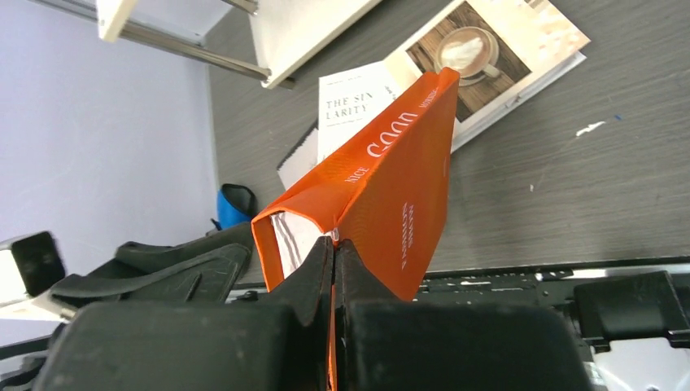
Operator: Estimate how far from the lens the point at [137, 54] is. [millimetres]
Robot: roughly 939 millimetres
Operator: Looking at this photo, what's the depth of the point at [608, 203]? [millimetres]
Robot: roughly 391 millimetres
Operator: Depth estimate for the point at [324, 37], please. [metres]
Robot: roughly 0.598 metres
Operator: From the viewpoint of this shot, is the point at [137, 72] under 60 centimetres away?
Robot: no
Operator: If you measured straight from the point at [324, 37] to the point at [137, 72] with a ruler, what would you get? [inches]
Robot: roughly 24.2 inches
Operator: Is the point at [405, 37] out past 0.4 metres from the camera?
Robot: yes
